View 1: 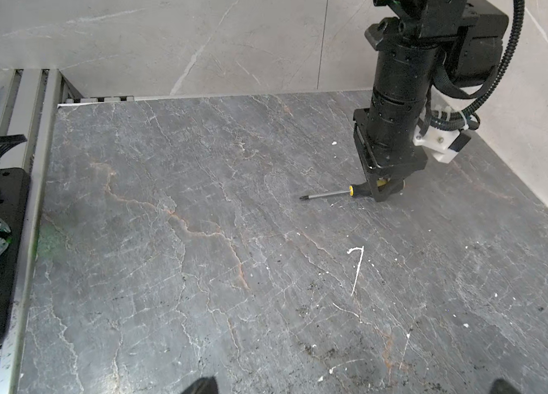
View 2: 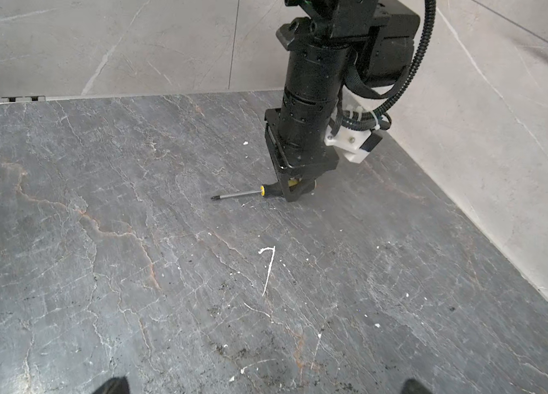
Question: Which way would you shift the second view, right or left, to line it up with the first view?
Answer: right

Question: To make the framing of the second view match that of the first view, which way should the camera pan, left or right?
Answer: left

